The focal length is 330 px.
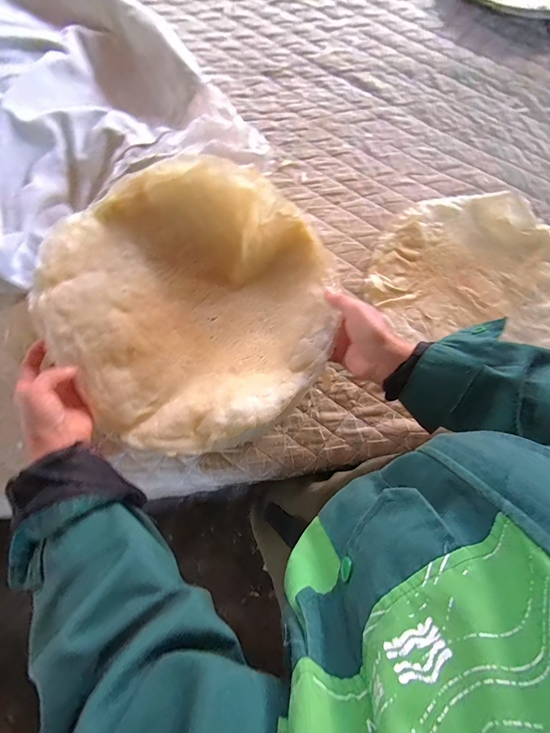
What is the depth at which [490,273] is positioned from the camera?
1.940ft

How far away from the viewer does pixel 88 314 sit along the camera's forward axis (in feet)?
1.277

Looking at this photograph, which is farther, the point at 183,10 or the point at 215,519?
the point at 215,519

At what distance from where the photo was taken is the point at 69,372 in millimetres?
373

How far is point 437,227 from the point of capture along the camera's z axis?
0.596 m

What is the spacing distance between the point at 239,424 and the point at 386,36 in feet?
2.886

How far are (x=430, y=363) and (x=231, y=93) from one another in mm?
677

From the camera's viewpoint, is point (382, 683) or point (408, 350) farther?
point (408, 350)

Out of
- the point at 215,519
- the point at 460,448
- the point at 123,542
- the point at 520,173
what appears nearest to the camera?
the point at 460,448

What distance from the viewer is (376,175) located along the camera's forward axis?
632 mm

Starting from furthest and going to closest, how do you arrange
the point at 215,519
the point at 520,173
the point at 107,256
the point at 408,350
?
the point at 215,519 > the point at 520,173 > the point at 107,256 > the point at 408,350

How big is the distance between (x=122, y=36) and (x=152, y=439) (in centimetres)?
74.5

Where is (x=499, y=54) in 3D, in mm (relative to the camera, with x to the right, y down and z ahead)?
(481, -667, 701)

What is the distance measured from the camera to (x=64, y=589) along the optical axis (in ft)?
0.855

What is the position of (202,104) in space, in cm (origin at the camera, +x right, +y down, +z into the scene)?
(-13.0, -47.2, 59.1)

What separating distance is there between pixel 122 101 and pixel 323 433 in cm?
73.4

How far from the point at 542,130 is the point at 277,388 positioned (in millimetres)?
804

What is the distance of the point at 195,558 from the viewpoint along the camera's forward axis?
119.6 cm

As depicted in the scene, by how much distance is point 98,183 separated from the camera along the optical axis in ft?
1.919

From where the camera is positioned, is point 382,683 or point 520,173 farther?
point 520,173

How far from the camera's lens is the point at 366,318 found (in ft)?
1.173

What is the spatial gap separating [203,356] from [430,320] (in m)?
0.394

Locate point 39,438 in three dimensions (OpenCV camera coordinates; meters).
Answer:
(-0.237, 0.073, 0.330)
